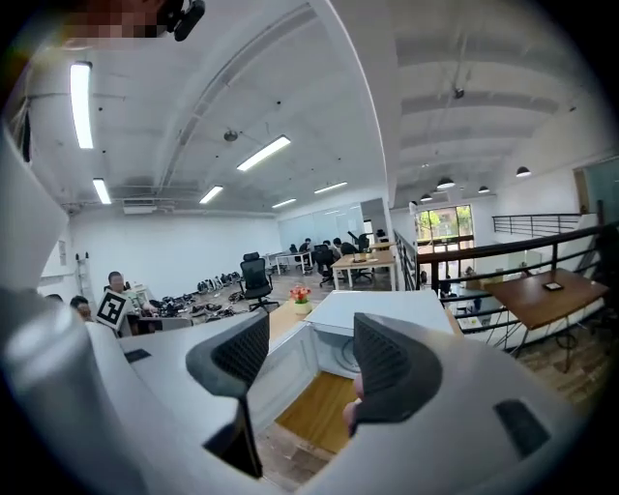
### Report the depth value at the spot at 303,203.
Close to 608.1 cm.

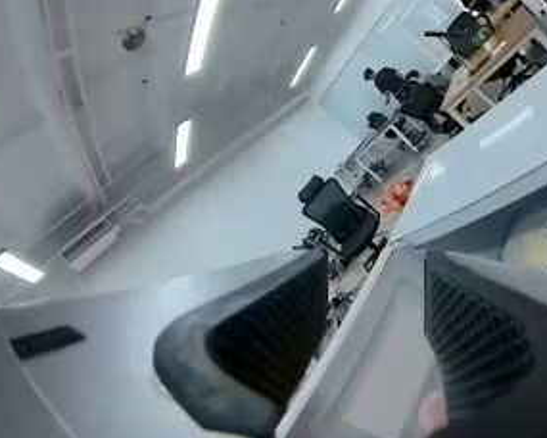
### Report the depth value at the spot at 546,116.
Close to 25.3 cm.

